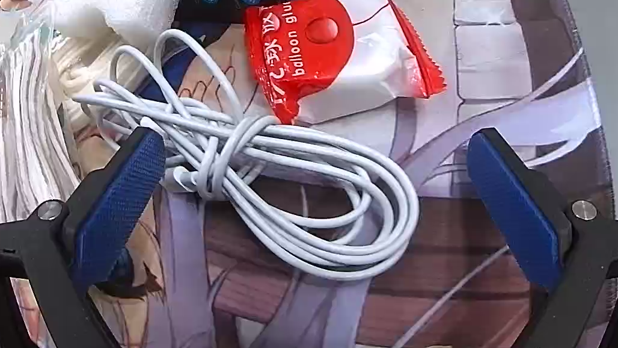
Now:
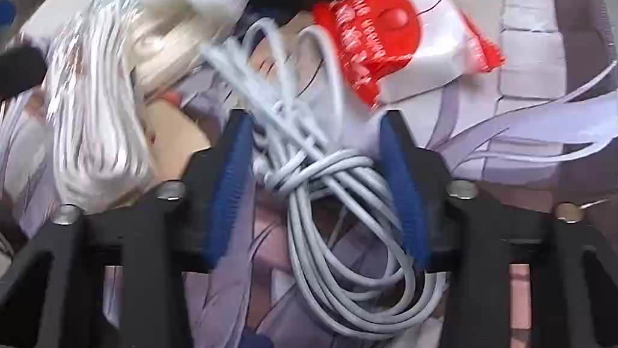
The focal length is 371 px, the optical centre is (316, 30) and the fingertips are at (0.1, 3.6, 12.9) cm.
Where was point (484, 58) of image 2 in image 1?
[421, 76]
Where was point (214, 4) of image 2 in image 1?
[135, 26]
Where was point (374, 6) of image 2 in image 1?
[302, 16]
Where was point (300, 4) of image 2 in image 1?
[231, 17]
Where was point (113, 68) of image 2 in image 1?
[38, 107]
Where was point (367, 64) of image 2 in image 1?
[284, 83]
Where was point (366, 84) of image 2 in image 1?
[282, 105]
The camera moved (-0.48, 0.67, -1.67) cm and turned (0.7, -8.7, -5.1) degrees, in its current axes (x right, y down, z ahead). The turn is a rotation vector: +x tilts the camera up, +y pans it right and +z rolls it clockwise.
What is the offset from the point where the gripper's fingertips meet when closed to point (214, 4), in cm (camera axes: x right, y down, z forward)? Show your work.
In image 1: (135, 26)
Lens distortion: large, but it mostly cancels out here
Without the rotation = (135, 26) rotated by (-0.7, 8.7, 5.1) degrees = (201, 18)
Parallax in y = 18 - 4 = 14 px
Pixels from centre = 18 - 30 = -12 px
Depth = (focal length * move down - pixels from centre * move ahead) / parallax = (371 * 0.67 - (-12) * (-1.67)) / 14 = (248.57 - 20.04) / 14 = 228.53 / 14 = 16.3 cm
Right of the camera ~ -4.7 cm
Down from the camera ~ -1.2 cm
From the fingertips = (right, down, depth) - fingertips = (-4.7, -1.2, 16.3) - (0.1, 3.6, 12.9) = (-4.8, -4.8, 3.4) cm
Between the fingers? no
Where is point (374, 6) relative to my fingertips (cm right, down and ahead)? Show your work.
In image 1: (302, 16)
Lens distortion: small
Without the rotation = (302, 16) rotated by (-0.7, 8.7, 5.1) degrees = (360, 22)
Parallax in y = 22 - 6 = 16 px
Pixels from centre = 22 - 30 = -8 px
Depth = (focal length * move down - pixels from centre * move ahead) / parallax = (371 * 0.67 - (-8) * (-1.67)) / 16 = (248.57 - 13.36) / 16 = 235.21 / 16 = 14.7 cm
Right of the camera = (x - centre x) * depth / focal length = (374 - 316) * 14.7 / 371 = 2.3 cm
Down from the camera = (y - centre y) * depth / focal length = (6 - 30) * 14.7 / 371 = -1.0 cm
From the fingertips = (right, down, depth) - fingertips = (2.3, -1.0, 14.7) - (0.1, 3.6, 12.9) = (2.2, -4.6, 1.8) cm
Between the fingers? no
